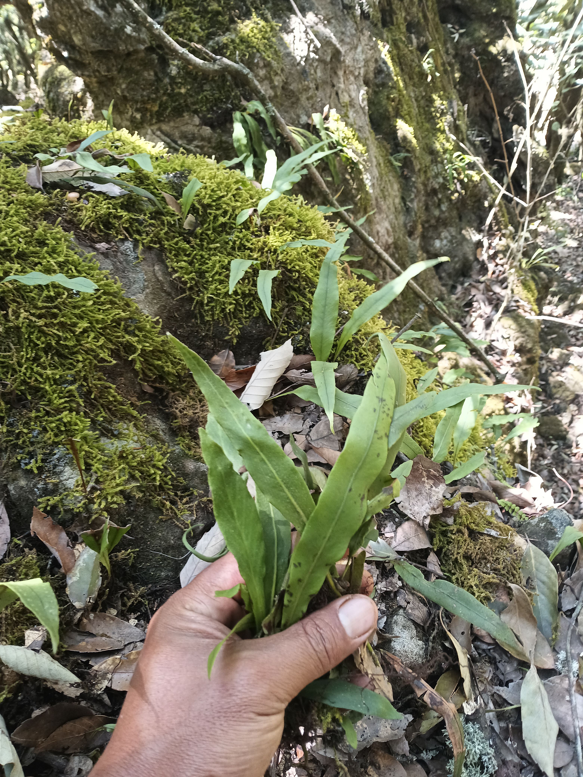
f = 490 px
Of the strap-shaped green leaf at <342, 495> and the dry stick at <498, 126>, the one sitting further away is the dry stick.
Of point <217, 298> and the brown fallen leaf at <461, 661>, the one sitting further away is point <217, 298>.
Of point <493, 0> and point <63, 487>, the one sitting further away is point <493, 0>.
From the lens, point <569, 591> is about 16.2 inches away.
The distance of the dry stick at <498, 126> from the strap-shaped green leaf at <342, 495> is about 43.0 inches.
